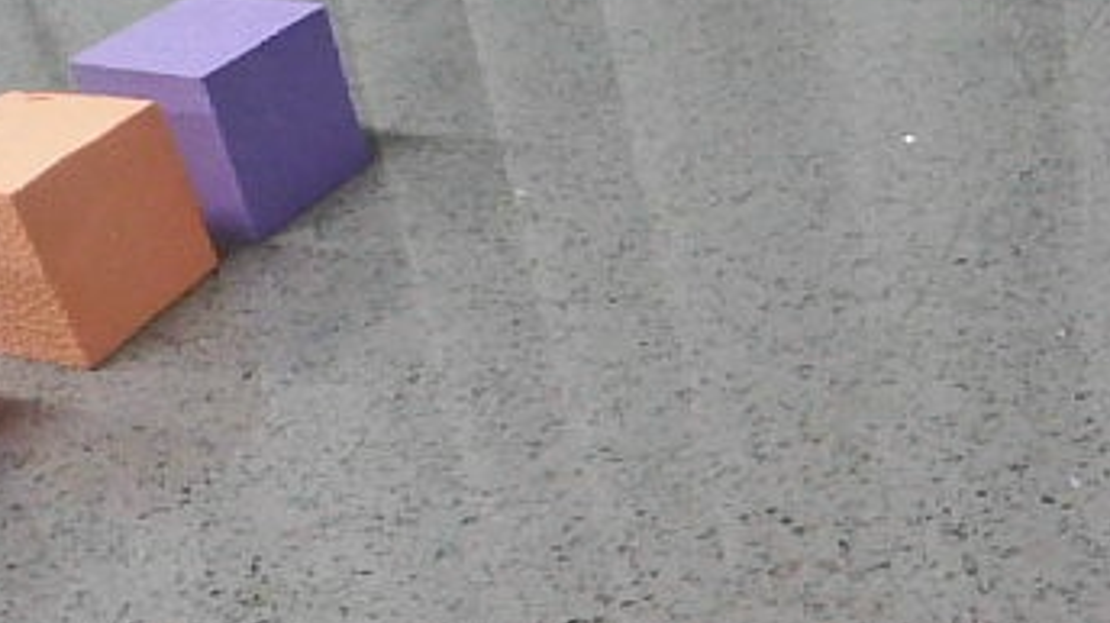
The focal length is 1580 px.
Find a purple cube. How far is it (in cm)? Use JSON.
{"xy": [246, 79], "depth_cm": 51.0}
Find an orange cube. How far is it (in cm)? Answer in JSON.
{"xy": [46, 214], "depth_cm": 45.3}
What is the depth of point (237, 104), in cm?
50.8
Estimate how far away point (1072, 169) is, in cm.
50.0
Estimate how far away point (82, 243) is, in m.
0.466
